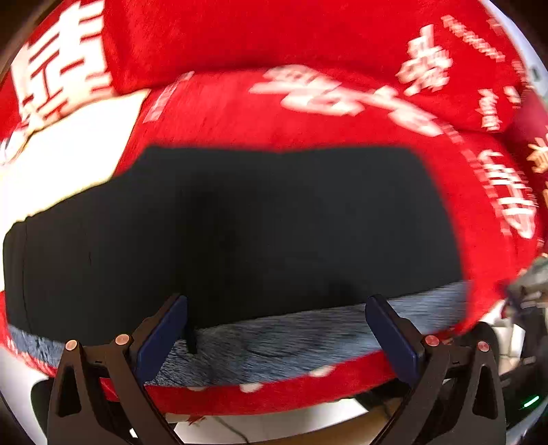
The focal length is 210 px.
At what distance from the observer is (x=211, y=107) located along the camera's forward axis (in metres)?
0.244

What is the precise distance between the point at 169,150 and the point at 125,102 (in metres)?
0.273

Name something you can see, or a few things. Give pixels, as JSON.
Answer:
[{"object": "black pants", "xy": [257, 222]}, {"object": "cover", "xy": [62, 171]}]

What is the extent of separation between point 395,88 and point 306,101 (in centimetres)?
24.7

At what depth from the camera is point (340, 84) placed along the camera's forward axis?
301 millimetres

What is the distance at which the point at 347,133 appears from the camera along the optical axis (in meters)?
0.231

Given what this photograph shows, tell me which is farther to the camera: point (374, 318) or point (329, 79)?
point (329, 79)

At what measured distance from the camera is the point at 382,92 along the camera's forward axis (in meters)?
0.310

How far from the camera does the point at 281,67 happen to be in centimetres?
32.1

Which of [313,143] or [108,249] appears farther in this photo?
[313,143]

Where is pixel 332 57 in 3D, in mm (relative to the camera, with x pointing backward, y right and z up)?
(-289, 109, 337)

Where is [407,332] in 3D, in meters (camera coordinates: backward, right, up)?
(-0.067, 0.054, -0.041)

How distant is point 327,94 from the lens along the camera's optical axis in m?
0.275

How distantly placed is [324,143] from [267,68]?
0.834ft

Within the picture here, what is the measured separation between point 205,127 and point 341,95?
222mm

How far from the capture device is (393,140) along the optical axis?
237mm

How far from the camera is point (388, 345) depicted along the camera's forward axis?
0.250 feet

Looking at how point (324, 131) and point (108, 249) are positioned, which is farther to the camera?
point (324, 131)
